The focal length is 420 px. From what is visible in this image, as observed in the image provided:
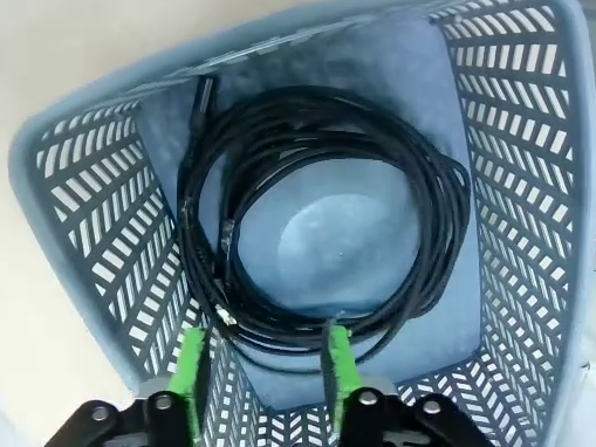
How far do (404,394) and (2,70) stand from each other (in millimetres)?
397

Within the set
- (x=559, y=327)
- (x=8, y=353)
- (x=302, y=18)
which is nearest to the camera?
(x=302, y=18)

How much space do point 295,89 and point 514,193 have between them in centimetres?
13.8

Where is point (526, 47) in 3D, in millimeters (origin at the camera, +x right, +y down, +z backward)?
(103, -78, -159)

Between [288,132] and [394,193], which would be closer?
[288,132]

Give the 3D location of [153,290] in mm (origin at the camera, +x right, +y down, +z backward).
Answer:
(-77, 36, -215)

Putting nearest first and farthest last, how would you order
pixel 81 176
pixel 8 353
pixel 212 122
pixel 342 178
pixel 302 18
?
pixel 302 18
pixel 81 176
pixel 212 122
pixel 342 178
pixel 8 353

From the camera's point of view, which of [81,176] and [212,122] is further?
[212,122]

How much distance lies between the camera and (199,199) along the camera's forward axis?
26.6cm

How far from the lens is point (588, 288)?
170 millimetres

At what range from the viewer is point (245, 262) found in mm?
289

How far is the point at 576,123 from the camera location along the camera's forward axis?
141 millimetres

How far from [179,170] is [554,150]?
0.210m

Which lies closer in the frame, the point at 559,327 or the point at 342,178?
the point at 559,327

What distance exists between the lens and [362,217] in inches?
11.04

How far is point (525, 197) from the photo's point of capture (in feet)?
0.673

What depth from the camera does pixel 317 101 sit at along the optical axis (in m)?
0.227

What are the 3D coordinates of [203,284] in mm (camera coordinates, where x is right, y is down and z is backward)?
(-59, 38, -257)

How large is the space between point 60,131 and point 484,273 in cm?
28.6

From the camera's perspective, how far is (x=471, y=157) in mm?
262

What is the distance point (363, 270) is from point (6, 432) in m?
2.223

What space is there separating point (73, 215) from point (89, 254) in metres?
0.018

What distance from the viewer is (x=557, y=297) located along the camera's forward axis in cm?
19.1
